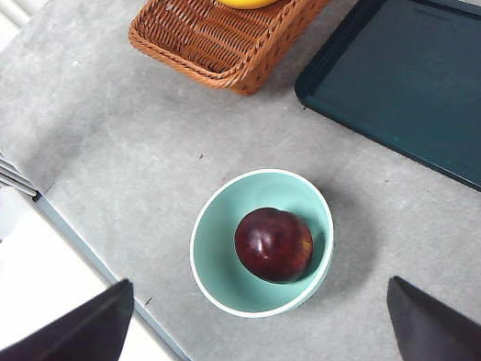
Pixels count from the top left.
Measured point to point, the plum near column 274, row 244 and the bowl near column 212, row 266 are 7 centimeters apart.
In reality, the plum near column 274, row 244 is 6 centimeters wide.
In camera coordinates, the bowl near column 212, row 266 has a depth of 35 centimeters.
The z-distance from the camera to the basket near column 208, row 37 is 51 centimeters.
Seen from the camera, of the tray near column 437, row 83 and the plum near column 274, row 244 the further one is the tray.
